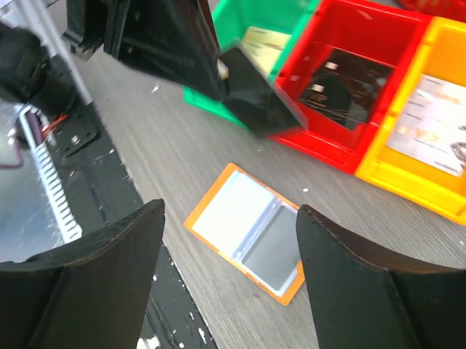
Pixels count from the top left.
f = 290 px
1. Between the green bin at column 287, row 17 and the black card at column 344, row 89, which object is the farther one from the gripper's fingertips?
a. the green bin b. the black card
a.
2. Which way along the image's horizontal axis does the red bin at column 382, row 34 need to go to meet the green bin at column 287, row 17? Choose left or right.
a. right b. left
b.
3. Considering only the vertical axis of the image, is the red bin at column 382, row 34 down or up from the black card?
a. down b. up
b.
